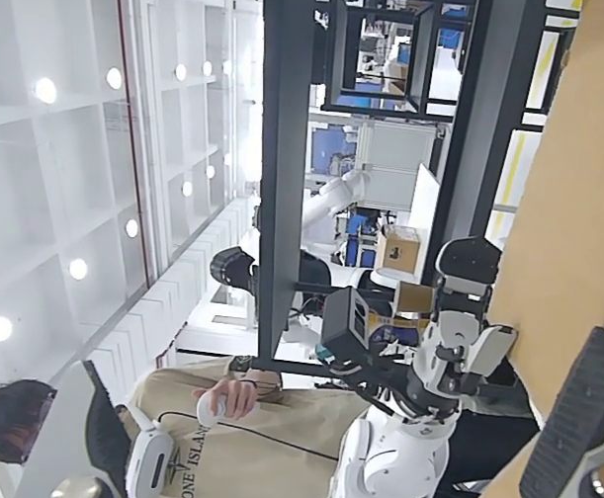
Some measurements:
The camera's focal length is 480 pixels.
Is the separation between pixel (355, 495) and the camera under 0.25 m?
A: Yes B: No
B: No
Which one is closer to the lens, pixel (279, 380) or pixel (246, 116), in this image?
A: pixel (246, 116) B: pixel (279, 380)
B: pixel (279, 380)
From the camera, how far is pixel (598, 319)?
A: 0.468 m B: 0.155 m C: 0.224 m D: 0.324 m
C: 0.224 m
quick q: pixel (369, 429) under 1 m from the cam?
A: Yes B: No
A: Yes
